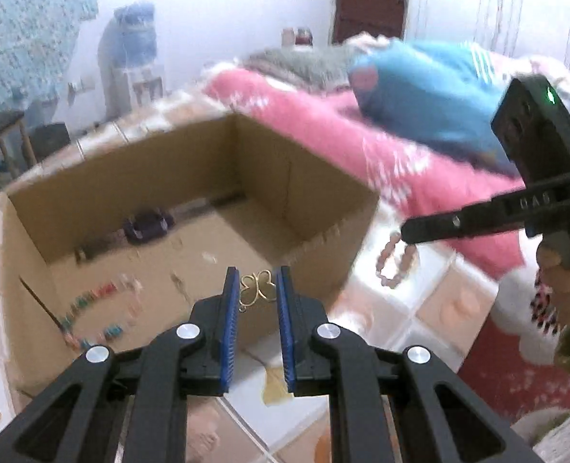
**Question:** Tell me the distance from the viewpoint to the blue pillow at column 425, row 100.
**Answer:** 18.7 in

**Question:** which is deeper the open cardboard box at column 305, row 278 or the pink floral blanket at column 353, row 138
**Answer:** the pink floral blanket

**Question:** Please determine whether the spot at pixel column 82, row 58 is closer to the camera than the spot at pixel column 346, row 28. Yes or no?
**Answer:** yes

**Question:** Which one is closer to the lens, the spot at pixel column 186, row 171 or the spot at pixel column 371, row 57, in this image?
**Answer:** the spot at pixel column 186, row 171

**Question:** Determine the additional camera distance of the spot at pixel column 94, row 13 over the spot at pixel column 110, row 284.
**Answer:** 32.1 in

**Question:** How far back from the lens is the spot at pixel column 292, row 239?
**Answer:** 13.8 in

